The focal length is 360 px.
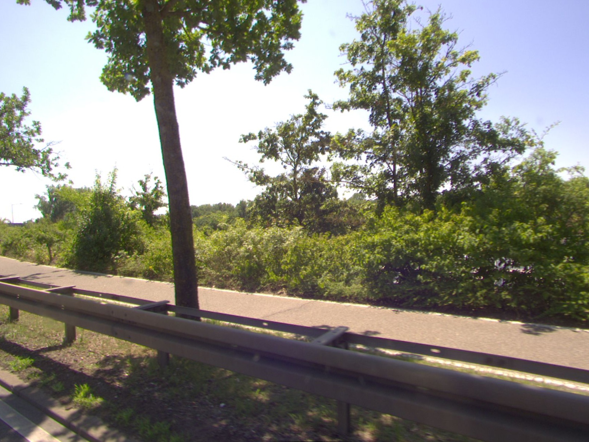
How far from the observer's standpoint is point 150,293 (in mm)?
7866

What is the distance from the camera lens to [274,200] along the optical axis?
14.1 meters

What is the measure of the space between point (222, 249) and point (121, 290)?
8.02 feet

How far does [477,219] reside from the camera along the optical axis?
5792 millimetres

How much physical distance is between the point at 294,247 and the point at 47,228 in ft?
58.1

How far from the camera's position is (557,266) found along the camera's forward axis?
4.78 metres

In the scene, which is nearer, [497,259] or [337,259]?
[497,259]

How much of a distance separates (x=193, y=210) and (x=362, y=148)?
4930 mm

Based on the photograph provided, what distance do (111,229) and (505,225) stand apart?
1147 cm

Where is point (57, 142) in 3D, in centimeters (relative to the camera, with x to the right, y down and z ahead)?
(-801, -255, 1266)

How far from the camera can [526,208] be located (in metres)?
5.40

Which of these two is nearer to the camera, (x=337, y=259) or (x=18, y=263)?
(x=337, y=259)

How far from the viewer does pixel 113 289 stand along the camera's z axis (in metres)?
8.65

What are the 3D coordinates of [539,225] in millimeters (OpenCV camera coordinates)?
(3608, 66, 5175)

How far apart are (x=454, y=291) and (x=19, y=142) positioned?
42.9 feet

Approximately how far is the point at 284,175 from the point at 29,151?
29.8 feet

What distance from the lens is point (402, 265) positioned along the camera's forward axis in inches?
232

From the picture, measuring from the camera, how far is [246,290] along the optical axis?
777cm

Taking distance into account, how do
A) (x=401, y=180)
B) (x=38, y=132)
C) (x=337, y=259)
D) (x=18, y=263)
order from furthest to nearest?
(x=18, y=263), (x=38, y=132), (x=401, y=180), (x=337, y=259)

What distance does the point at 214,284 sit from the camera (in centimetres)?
843

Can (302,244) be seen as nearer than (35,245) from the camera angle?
Yes

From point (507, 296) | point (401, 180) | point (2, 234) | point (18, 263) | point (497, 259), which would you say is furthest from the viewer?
point (2, 234)

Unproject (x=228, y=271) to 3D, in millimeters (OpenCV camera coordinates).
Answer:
(-1513, 1122, 8393)
